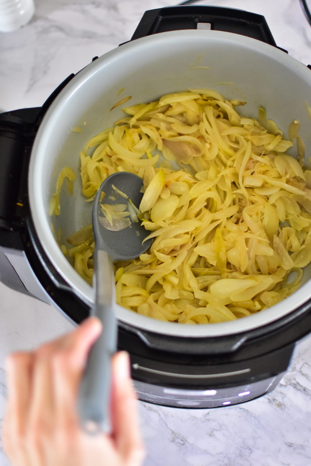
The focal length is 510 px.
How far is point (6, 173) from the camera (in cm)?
61.4
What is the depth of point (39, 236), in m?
0.566
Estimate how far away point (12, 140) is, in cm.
63.3
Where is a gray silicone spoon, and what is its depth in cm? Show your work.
Pixel: (106, 296)
Opposite edges: (91, 432), (122, 171)
Apparent size = sqrt((122 - 91)**2 + (432 - 171)**2) = 263 px
Actual size ~ 23.7 cm
Distance from the camera = focal length * actual size / apparent size = 510 * 23.7 / 263 = 46.0 cm
